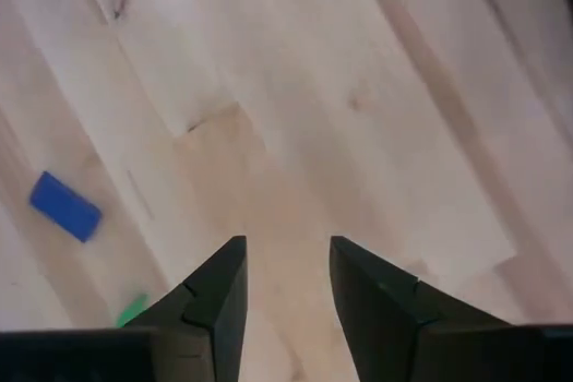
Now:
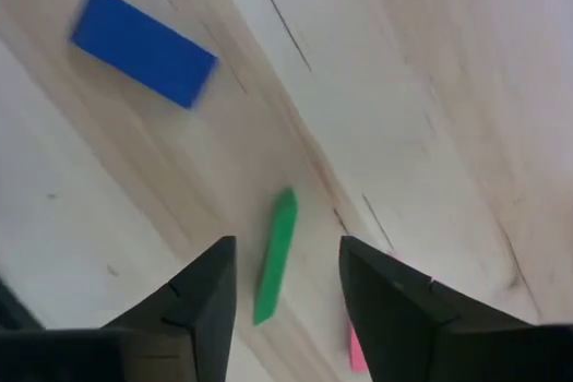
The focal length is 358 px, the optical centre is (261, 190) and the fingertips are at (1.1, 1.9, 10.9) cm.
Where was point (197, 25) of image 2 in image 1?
[94, 194]
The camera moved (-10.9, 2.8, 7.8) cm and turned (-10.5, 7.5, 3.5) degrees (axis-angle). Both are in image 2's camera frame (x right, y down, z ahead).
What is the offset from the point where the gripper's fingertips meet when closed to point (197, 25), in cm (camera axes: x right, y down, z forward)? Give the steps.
In image 1: (94, 194)
Lens distortion: small
With the camera's turn undone = (94, 194) rotated by (10.5, -7.5, -3.5) degrees = (29, 138)
Parallax in x = 29 - 197 = -168 px
Pixels from centre = 29 - 261 = -232 px
Depth = (focal length × move right - pixels from centre × move ahead) / parallax = (358 × (-10.9) - (-232) × 7.8) / (-168) = (-3902.2 - (-1809.6)) / (-168) = -2092.6 / (-168) = 12.5 cm
Right of the camera = (x - centre x) × depth / focal length = (197 - 261) × 12.5 / 358 = -2.2 cm
Down from the camera = (y - centre y) × depth / focal length = (25 - 190) × 12.5 / 358 = -5.8 cm
Offset = (right, down, depth) - fingertips = (-2.2, -5.8, 12.5) - (1.1, 1.9, 10.9) = (-3.3, -7.7, 1.6) cm
Between the fingers? no
